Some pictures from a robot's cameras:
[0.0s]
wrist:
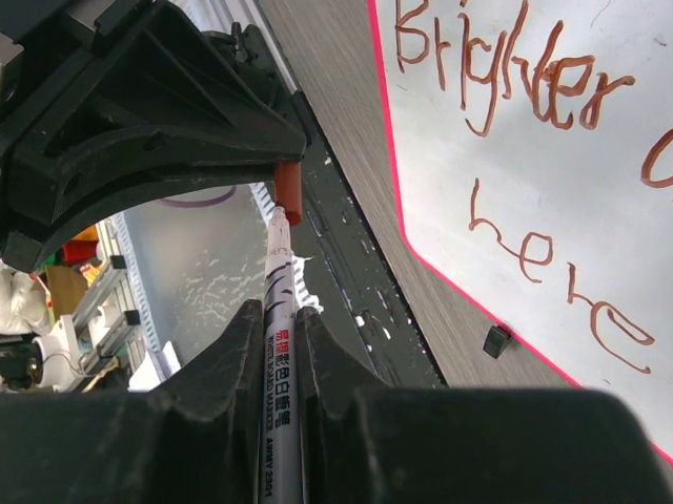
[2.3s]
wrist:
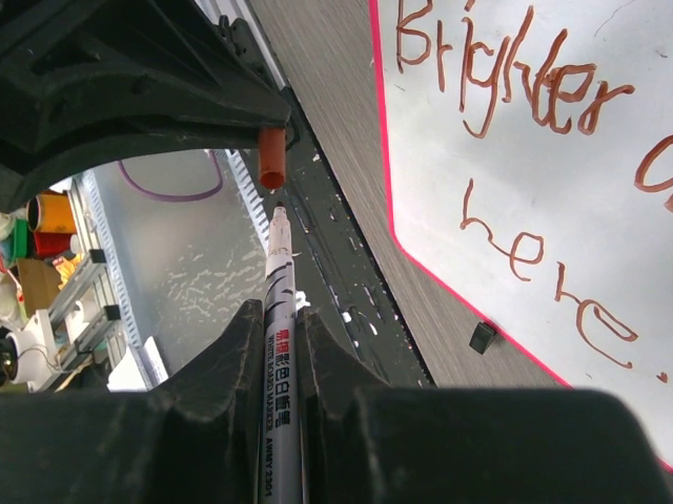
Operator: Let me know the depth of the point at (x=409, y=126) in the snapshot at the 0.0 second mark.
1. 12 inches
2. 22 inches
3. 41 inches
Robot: 1. 12 inches
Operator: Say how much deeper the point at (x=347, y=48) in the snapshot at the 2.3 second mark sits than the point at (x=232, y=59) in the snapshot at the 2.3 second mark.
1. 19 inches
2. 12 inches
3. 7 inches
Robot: 2. 12 inches
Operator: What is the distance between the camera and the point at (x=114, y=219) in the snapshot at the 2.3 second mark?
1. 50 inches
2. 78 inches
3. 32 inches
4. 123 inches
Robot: 3. 32 inches
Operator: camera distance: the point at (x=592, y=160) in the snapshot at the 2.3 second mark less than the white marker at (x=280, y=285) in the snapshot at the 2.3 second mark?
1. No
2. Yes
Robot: 1. No
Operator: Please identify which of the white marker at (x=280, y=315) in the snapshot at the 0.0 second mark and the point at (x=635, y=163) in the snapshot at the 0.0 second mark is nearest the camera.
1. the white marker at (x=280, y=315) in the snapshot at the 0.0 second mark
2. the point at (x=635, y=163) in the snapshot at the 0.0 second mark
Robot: 1. the white marker at (x=280, y=315) in the snapshot at the 0.0 second mark
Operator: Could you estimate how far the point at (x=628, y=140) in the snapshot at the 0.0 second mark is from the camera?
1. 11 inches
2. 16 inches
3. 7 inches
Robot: 3. 7 inches
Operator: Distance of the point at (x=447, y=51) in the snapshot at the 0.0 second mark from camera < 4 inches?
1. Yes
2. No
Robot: 2. No
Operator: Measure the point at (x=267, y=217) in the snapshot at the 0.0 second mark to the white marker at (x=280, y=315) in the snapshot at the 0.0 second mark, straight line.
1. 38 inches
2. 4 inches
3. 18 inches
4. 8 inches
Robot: 3. 18 inches
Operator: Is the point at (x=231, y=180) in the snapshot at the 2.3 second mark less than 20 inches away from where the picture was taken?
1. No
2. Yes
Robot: 1. No
